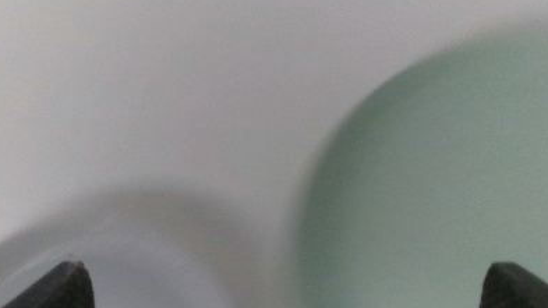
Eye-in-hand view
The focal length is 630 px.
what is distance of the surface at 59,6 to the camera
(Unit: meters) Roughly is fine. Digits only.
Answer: 0.37
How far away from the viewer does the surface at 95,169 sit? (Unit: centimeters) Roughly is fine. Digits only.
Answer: 34
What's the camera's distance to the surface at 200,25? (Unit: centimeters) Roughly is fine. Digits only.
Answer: 34
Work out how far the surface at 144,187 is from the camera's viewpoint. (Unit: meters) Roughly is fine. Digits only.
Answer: 0.33
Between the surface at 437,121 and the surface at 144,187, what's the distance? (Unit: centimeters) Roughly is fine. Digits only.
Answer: 15
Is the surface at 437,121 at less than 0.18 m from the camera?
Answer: No.
